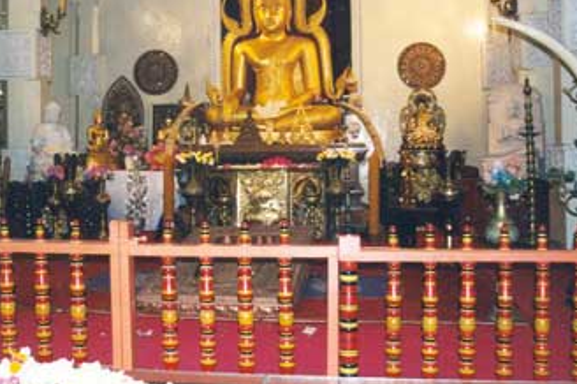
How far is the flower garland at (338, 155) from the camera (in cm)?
651.6
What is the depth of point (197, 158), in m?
6.586
